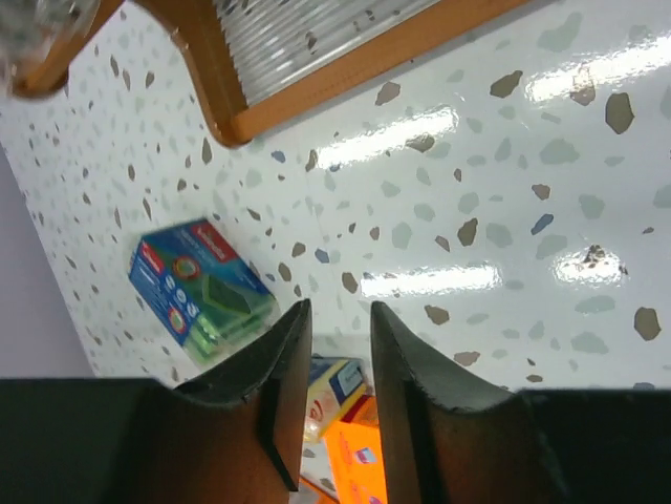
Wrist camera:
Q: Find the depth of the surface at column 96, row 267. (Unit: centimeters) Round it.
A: around 60 centimeters
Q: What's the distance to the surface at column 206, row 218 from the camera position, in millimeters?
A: around 422 millimeters
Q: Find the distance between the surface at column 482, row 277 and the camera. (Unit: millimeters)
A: around 281 millimeters
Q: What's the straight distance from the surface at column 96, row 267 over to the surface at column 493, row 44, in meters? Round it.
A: around 0.59 meters
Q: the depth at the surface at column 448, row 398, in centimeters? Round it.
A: around 4 centimeters
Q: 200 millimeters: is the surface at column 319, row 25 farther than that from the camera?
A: yep
